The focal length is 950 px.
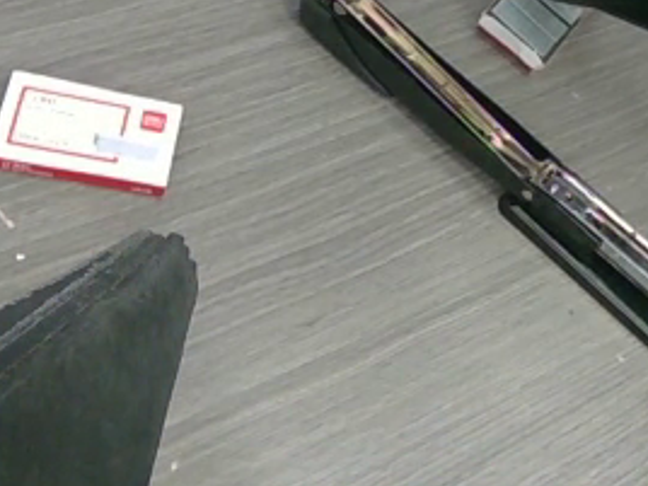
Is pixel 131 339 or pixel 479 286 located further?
pixel 479 286

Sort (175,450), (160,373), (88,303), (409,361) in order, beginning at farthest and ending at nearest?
(409,361), (175,450), (160,373), (88,303)

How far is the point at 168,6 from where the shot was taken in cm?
44.2

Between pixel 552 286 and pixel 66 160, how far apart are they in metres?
0.221

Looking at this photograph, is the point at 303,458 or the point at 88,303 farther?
the point at 303,458

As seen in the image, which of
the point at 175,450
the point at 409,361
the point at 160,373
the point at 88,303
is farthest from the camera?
the point at 409,361

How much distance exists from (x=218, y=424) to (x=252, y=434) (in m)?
0.014

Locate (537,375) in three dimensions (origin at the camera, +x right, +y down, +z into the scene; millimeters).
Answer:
(97, 60, 430)

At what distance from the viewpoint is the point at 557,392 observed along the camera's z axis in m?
0.430

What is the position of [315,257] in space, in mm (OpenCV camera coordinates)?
(-3, 6, 424)

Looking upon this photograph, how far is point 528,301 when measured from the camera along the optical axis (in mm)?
439

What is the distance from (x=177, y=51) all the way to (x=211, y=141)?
45 mm

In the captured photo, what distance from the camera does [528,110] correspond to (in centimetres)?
46.8

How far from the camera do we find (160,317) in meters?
0.143

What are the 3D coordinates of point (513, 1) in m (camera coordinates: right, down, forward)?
(0.098, -0.125, 0.477)

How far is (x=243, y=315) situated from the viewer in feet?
1.346

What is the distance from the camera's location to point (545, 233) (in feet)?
1.447

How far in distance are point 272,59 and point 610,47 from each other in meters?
0.184

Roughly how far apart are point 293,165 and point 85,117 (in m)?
0.089

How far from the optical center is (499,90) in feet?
1.533

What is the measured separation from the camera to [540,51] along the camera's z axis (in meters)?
0.471

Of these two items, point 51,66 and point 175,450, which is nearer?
point 175,450

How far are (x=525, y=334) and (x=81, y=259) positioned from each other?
19.4cm
